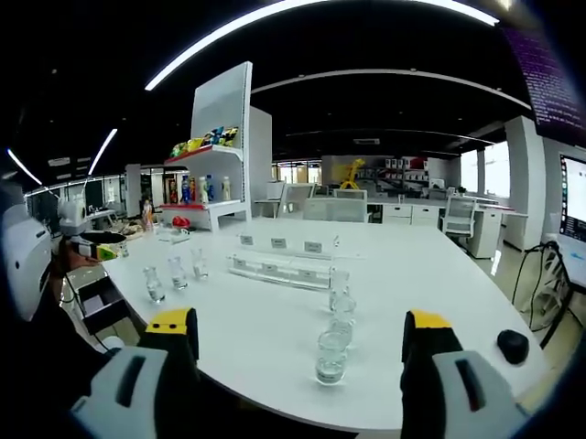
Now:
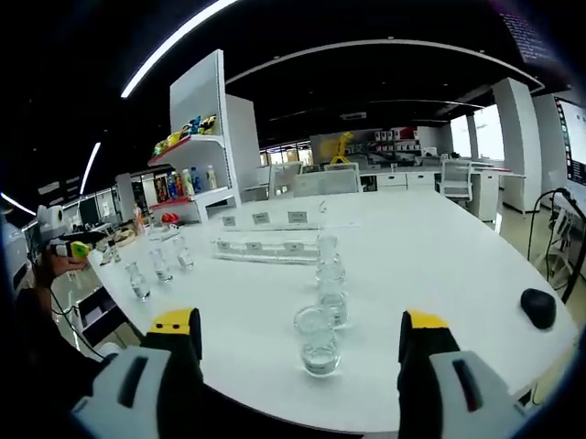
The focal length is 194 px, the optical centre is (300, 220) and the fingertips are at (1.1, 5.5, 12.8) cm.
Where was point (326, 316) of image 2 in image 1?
[343, 338]
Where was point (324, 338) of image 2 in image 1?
[335, 355]
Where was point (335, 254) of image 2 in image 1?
[345, 286]
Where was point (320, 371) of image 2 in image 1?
[329, 380]
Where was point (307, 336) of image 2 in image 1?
[324, 351]
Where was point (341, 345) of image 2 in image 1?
[347, 361]
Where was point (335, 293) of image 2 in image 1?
[345, 320]
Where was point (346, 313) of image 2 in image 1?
[352, 336]
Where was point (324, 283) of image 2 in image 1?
[337, 313]
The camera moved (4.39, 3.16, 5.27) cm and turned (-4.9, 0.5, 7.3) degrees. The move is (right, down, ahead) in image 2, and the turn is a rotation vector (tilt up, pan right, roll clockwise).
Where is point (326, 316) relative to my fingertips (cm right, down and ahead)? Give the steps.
Same point in image 1: (343, 338)
Lens distortion: too large to triangulate
Estimated depth ≈ 16.3 cm
Right of the camera ≈ 2.4 cm
Down from the camera ≈ 8.9 cm
Offset = (right, down, depth) − fingertips = (2.4, 8.9, 16.3) − (1.1, 5.5, 12.8) = (1.3, 3.4, 3.5) cm
Between the fingers? no
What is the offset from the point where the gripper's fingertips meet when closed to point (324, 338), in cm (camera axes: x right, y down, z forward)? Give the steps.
Same point in image 1: (335, 355)
Lens distortion: too large to triangulate
Estimated depth ≈ 15.7 cm
Right of the camera ≈ 2.2 cm
Down from the camera ≈ 11.2 cm
Offset = (right, down, depth) − fingertips = (2.2, 11.2, 15.7) − (1.1, 5.5, 12.8) = (1.1, 5.7, 2.9) cm
Between the fingers? no
